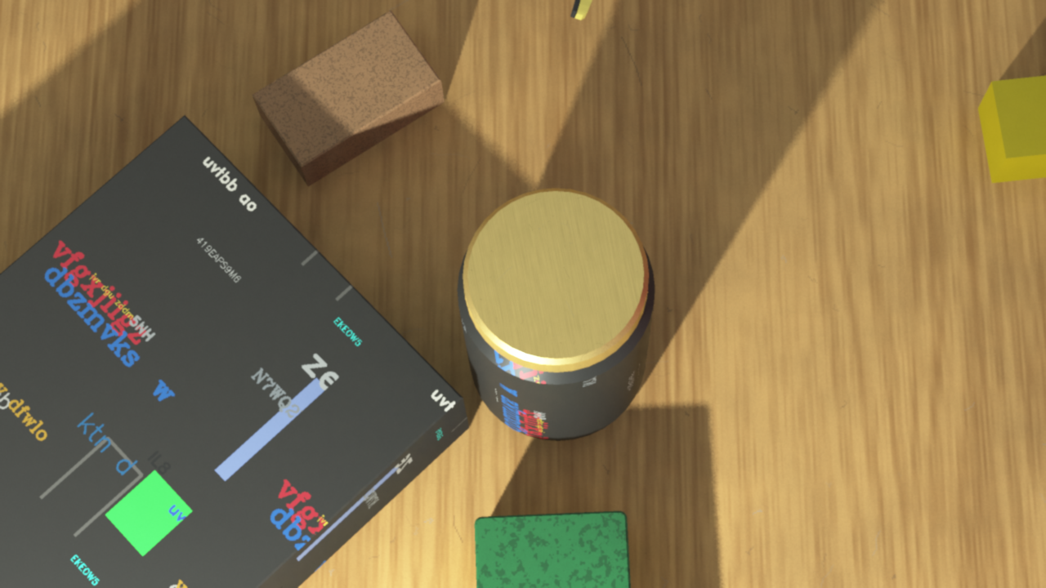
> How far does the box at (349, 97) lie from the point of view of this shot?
~92.3 centimeters.
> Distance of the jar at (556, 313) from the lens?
~78.7 centimeters.
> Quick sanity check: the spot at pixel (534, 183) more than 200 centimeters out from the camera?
No.
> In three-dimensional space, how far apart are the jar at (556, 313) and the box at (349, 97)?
~19.2 centimeters.
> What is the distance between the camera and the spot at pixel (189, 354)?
~85.7 centimeters.
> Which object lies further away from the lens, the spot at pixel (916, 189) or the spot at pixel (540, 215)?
The spot at pixel (916, 189).
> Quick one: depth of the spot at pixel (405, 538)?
~88.9 centimeters.
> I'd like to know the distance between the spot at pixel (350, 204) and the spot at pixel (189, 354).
~12.2 centimeters.
